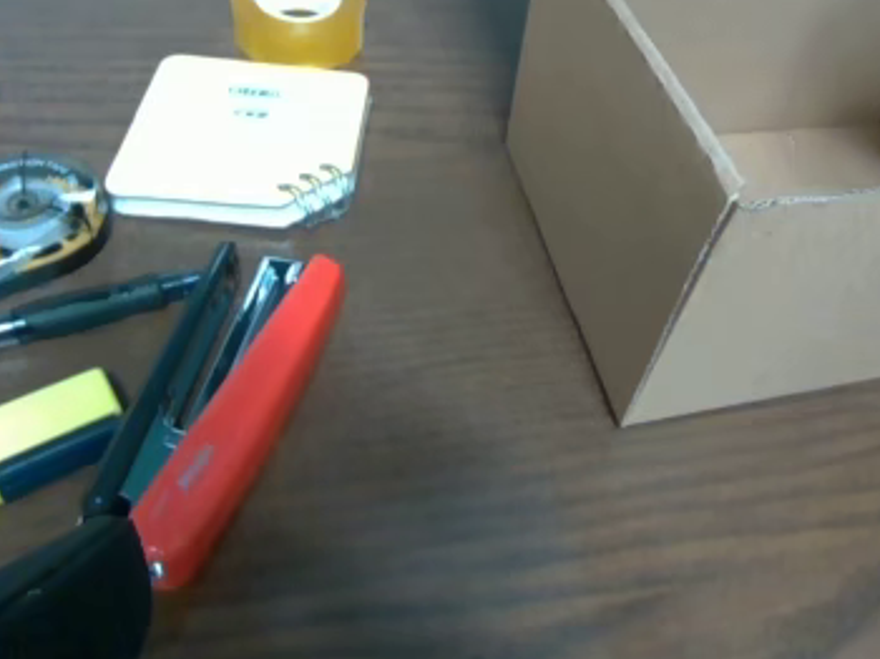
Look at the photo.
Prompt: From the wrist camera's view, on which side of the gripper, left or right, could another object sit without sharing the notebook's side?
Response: right

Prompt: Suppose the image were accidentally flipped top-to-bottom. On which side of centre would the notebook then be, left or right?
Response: left

